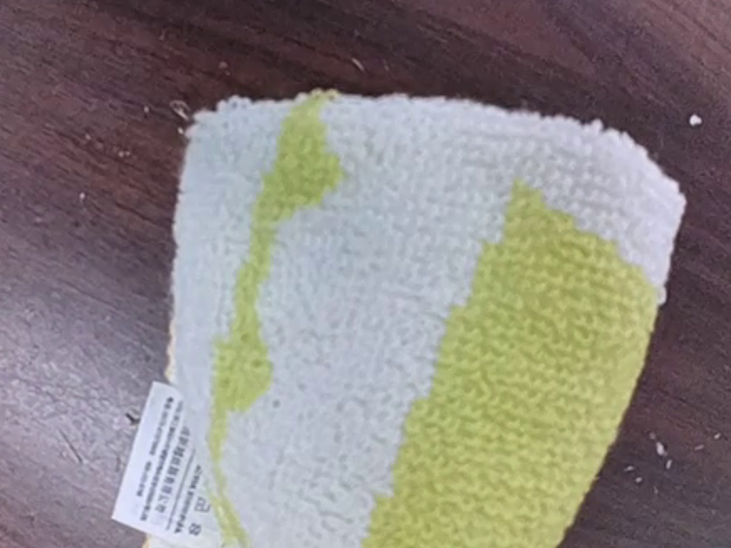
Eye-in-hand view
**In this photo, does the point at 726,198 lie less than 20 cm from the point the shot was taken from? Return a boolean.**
true

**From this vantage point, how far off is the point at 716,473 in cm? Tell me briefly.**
Approximately 11.6 cm.

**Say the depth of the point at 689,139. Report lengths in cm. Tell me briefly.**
Somewhere near 11.3 cm.

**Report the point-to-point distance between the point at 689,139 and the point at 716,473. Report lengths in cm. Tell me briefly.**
Straight line: 8.1 cm.

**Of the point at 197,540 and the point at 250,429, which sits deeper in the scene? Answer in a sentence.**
I'd go with the point at 197,540.

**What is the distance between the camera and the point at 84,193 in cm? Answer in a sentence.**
Its depth is about 10.3 cm.

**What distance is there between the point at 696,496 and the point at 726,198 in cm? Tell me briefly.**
About 7.2 cm, straight-line.

